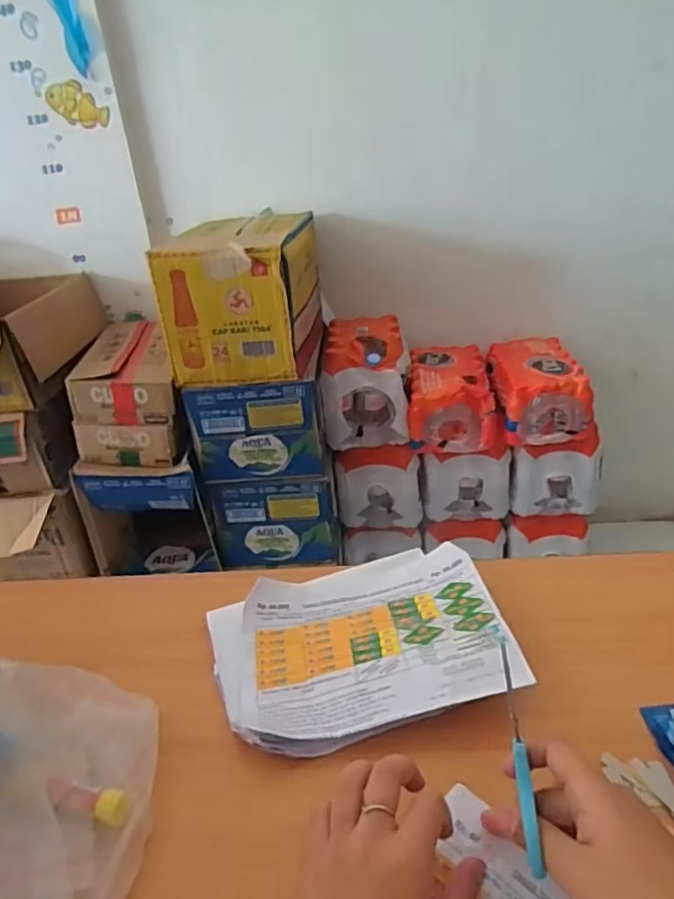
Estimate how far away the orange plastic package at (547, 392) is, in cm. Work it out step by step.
Edges: (540, 337), (540, 446)
Actual size ≈ 25.8 cm
Size in pixels = 446 - 337 = 109 px
Focal length ≈ 600 px
Depth = focal length * actual size / size in pixels = 600 * 25.8 / 109 = 142.0 cm
